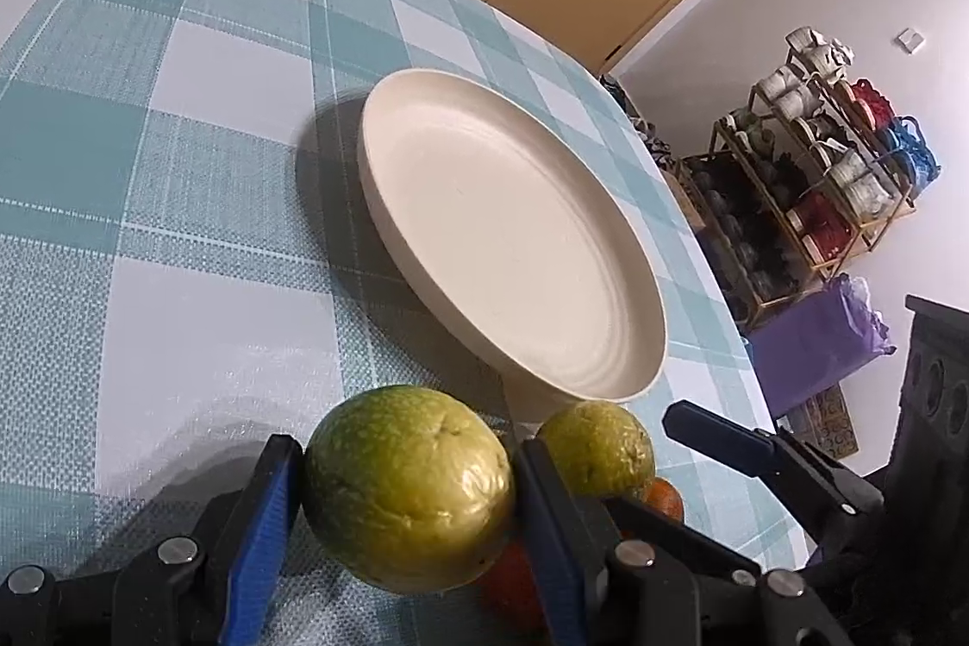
[request] Keeping the teal checked cloth located at (54, 240) where it is, which way must the cream plate located at (499, 228) be moved to reach it, right or left?
1. right
2. left
[reply] 2
[request] Seen from the wrist camera, is moving the teal checked cloth located at (54, 240) toward the yellow-green round fruit located at (409, 493) a move to the right or to the left?
1. left
2. right
[reply] 2
[request] To put the cream plate located at (499, 228) at the yellow-green round fruit located at (409, 493), which way in the frame must it move? Select up or down.
1. up
2. down
[reply] 2
[request] Would carrying the cream plate located at (499, 228) to the yellow-green round fruit located at (409, 493) move it farther from the camera or closer to the camera?
1. farther
2. closer
[reply] 2
[request] Imagine the robot picked up the cream plate located at (499, 228) and placed it at the teal checked cloth located at (54, 240). Would it have moved the object closer to the camera or farther from the camera?
1. closer
2. farther
[reply] 1
[request] To put the yellow-green round fruit located at (409, 493) at the teal checked cloth located at (54, 240), which way in the frame must it move? Select up or down.
1. up
2. down
[reply] 1
[request] Does the yellow-green round fruit located at (409, 493) come in wider than 8.8 cm?
1. No
2. Yes
[reply] 1
